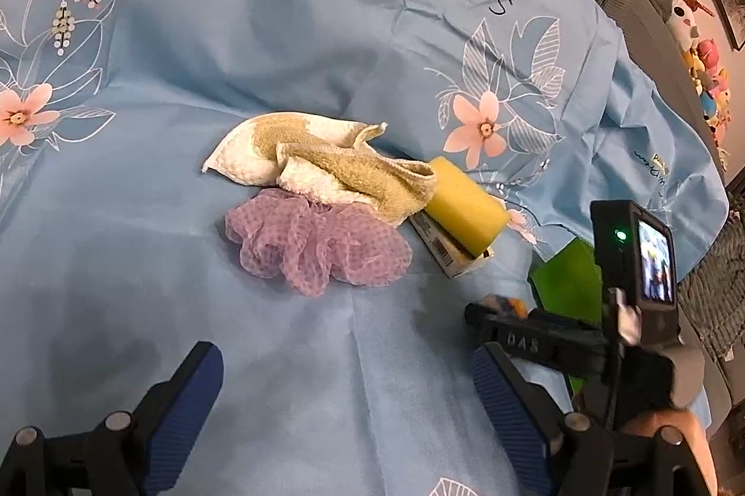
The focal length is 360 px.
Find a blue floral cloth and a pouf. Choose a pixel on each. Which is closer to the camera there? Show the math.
Blue floral cloth: pixel (233, 41), depth ≈ 28.3 cm
Pouf: pixel (316, 242), depth ≈ 20.2 cm
Depths: 20.2 < 28.3
Answer: pouf
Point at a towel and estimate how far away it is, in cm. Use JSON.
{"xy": [328, 165], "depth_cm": 26.0}
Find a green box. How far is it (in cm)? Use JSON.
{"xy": [564, 272], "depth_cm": 32.4}
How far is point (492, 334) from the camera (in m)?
0.204
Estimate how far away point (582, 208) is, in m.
0.528
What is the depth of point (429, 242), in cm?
31.9
